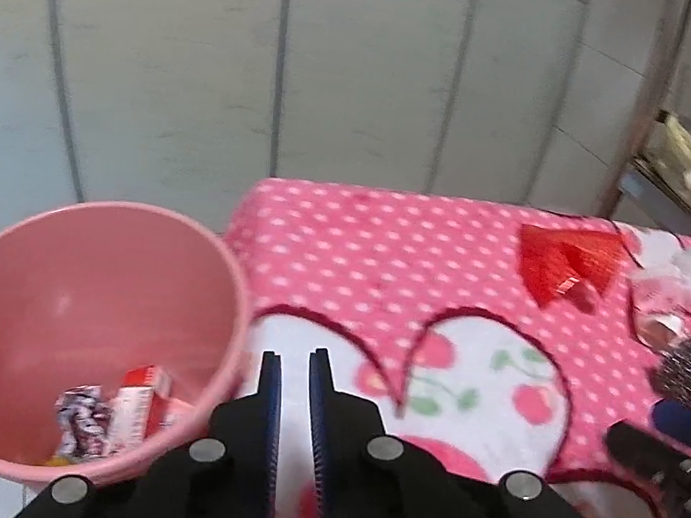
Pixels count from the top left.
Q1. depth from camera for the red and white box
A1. 37.3 cm

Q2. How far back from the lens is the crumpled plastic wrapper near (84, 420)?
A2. 34.1 cm

